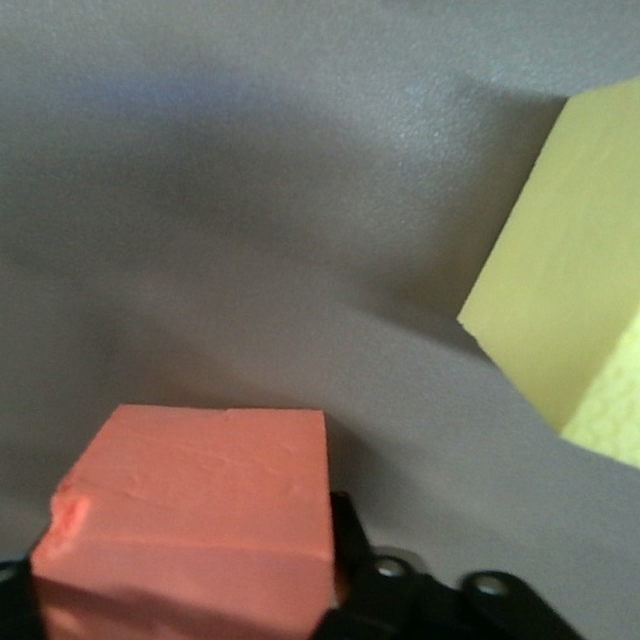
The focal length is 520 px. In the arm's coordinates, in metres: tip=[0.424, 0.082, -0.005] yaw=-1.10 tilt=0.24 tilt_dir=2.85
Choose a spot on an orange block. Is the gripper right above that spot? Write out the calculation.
Orange block: pixel (190, 532)
Where the gripper would land: (211, 506)
Error right in the picture ≈ 0.010 m, after correcting for the viewing angle (in raw pixels, the point is left of the landing spot)
Error up in the picture ≈ 0.037 m, after correcting for the viewing angle (in raw pixels, the point is below the landing spot)
Picture right, in the arm's axes = (cos(yaw), sin(yaw)) = (cos(-1.10), sin(-1.10)) = (0.454, -0.891)
Picture up, in the arm's axes = (-sin(yaw), cos(yaw)) = (0.891, 0.454)
Move = error right · picture right + error up · picture up = 0.010 · (0.454, -0.891) + 0.037 · (0.891, 0.454) = (0.038, 0.008) m
New position = tip + move = (0.424, 0.082) + (0.038, 0.008) = (0.462, 0.090) m
Distance to move = √(0.038² + 0.008²) = 0.039 m
Lined up (within 0.02 m)? 0.039 ≥ 0.02, so no
